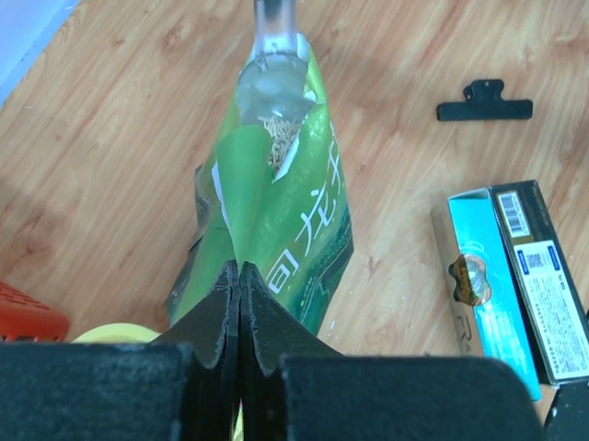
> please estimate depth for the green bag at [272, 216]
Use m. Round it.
Roughly 0.18 metres from the viewpoint.
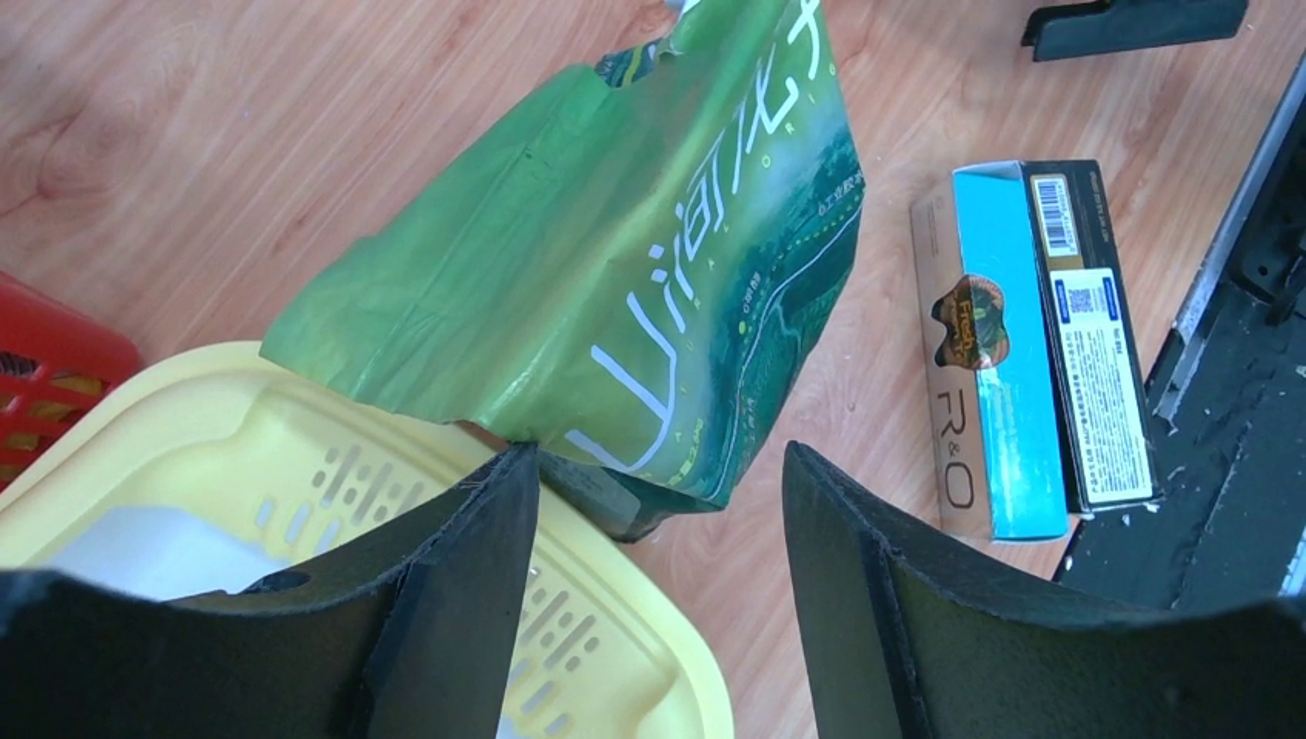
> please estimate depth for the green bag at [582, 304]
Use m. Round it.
Roughly 0.14 metres from the viewpoint.
